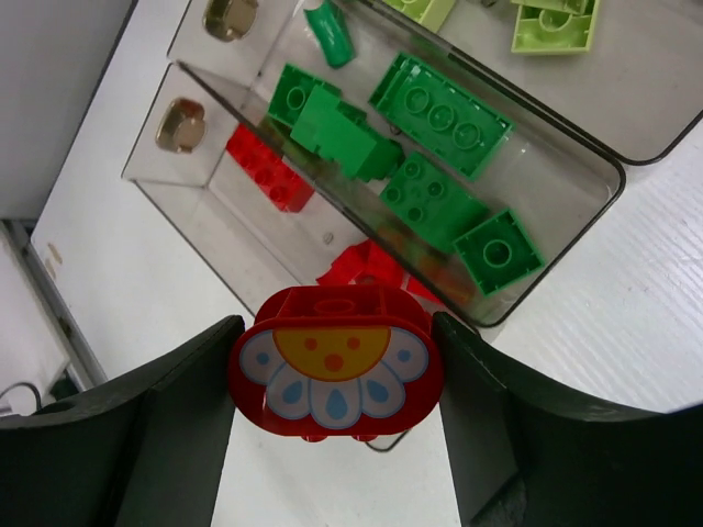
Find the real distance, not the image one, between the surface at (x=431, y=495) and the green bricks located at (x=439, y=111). approximately 8.4 inches
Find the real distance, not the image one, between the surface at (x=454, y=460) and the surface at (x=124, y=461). approximately 3.2 inches
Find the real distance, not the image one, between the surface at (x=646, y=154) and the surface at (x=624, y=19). approximately 2.4 inches
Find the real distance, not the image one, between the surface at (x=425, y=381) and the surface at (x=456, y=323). approximately 0.9 inches
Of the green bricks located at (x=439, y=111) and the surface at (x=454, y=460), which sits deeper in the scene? the green bricks located at (x=439, y=111)
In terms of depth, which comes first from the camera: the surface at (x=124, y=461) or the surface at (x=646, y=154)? the surface at (x=124, y=461)
